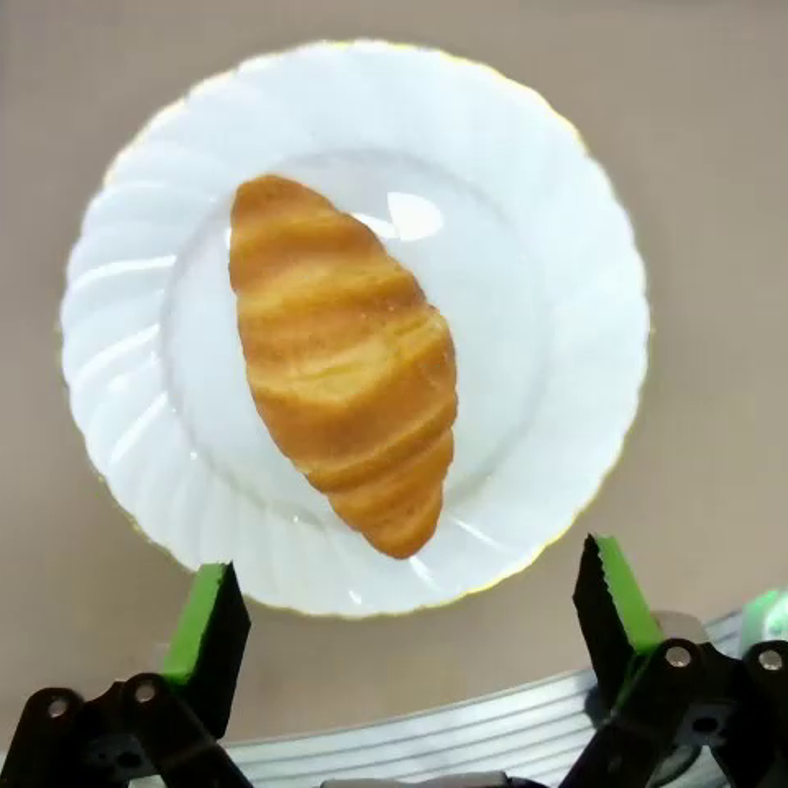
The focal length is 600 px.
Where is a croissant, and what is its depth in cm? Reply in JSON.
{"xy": [345, 340], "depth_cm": 17.9}
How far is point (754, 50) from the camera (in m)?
0.191
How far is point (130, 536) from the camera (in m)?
0.244
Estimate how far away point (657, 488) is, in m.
0.254
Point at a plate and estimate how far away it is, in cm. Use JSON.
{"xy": [486, 196], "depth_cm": 20.1}
